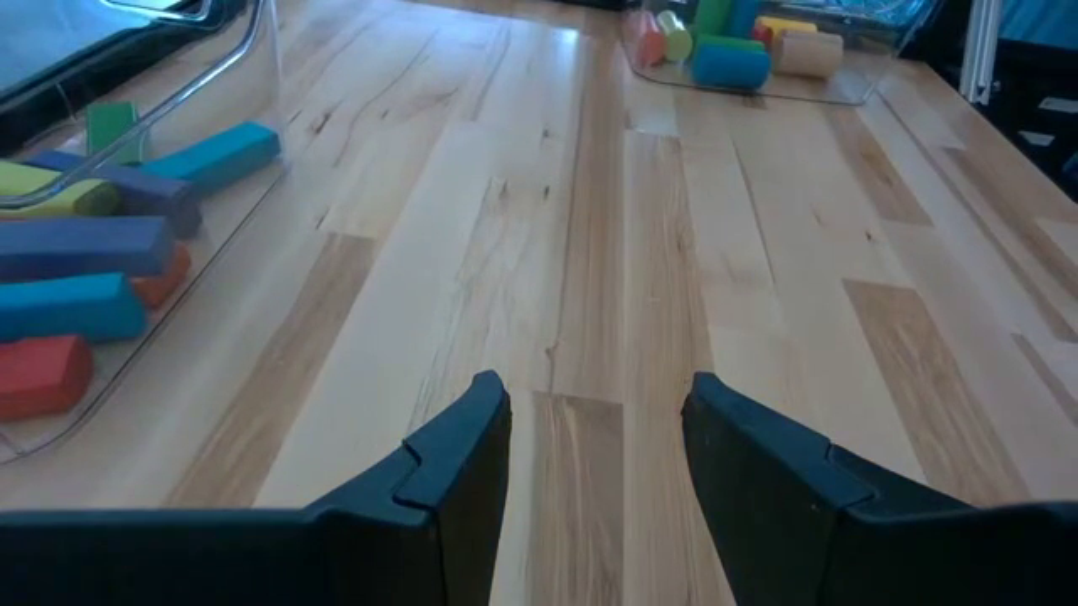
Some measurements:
Confirm or deny: the tan cylinder at (805, 51) is wider than 62 mm. True or false? -> False.
Looking at this photo, what's the depth of the block at (46, 364)? -> Approx. 197 mm.
Depth estimate for the tan cylinder at (805, 51), please. -> Approx. 508 mm.
